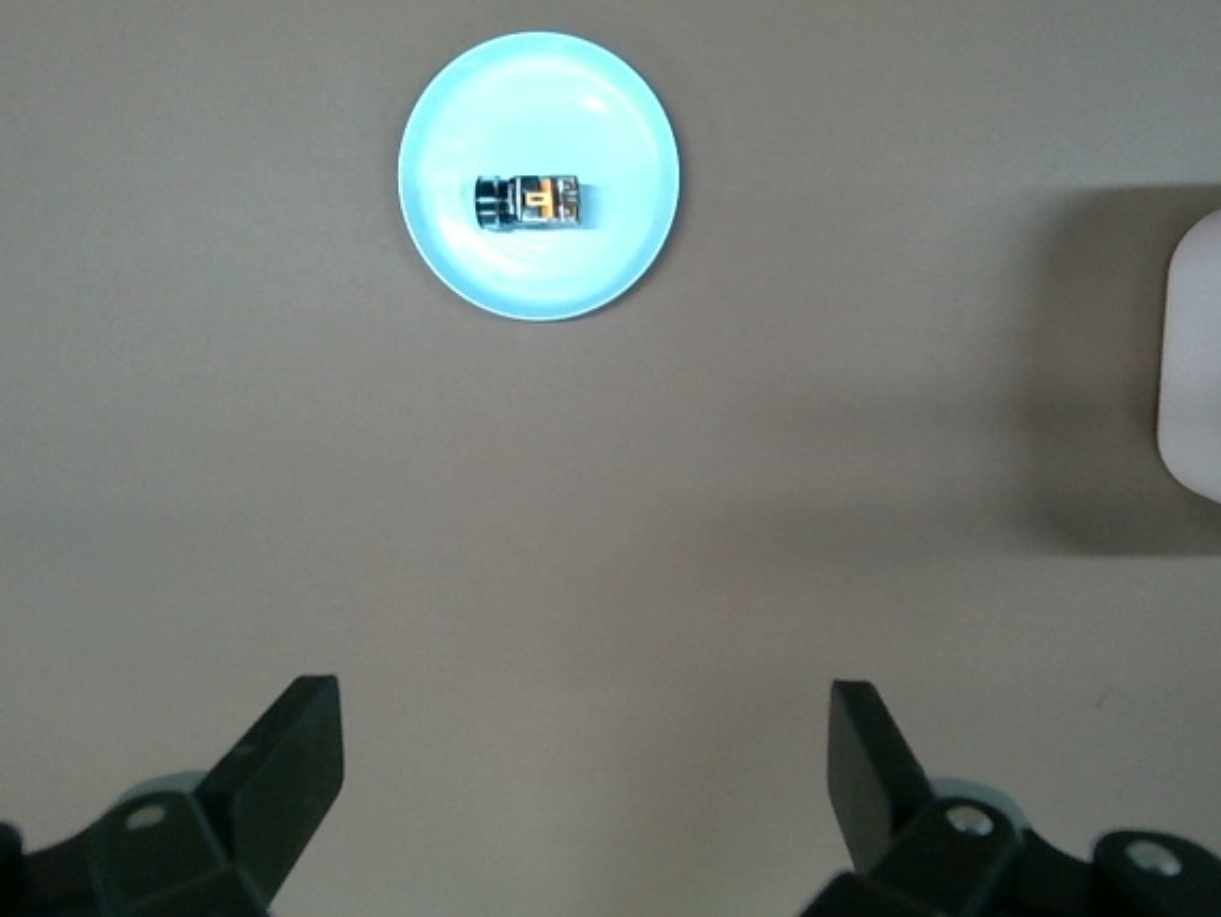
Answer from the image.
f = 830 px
Prompt: Width across the blue plate, please. Give it in centimetres. No need to be exact. Say it as you would aloud.
Response: eighteen centimetres

Prompt: Tell me the distance between the camera and the blue plate. Give it in centimetres. No need to be exact. Say it as you would aloud.
Response: fifty-five centimetres

